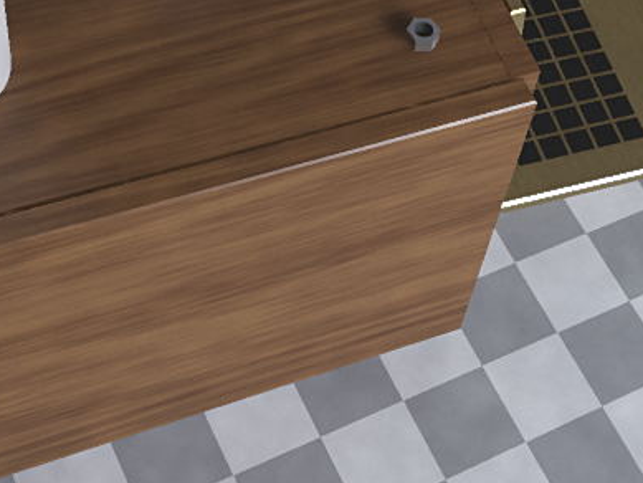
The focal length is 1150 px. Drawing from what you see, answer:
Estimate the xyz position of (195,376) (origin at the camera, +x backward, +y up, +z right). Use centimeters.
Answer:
(-61.2, -7.1, -6.6)

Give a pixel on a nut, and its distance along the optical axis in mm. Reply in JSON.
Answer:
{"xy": [427, 28], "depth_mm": 507}

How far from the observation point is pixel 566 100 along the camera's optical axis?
76.8cm

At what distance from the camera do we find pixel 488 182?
1.778ft

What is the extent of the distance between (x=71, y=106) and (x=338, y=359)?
0.244m

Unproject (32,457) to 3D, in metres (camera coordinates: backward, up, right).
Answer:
(-0.626, -0.116, -0.154)

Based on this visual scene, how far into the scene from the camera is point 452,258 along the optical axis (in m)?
0.600

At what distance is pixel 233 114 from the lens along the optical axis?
0.483 meters

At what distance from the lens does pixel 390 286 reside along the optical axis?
0.603 meters

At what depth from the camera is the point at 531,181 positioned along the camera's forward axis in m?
0.735

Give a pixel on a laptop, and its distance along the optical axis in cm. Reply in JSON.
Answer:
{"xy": [592, 14], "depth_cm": 80.8}

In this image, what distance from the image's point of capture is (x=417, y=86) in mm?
495

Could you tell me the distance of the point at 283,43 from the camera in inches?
19.80
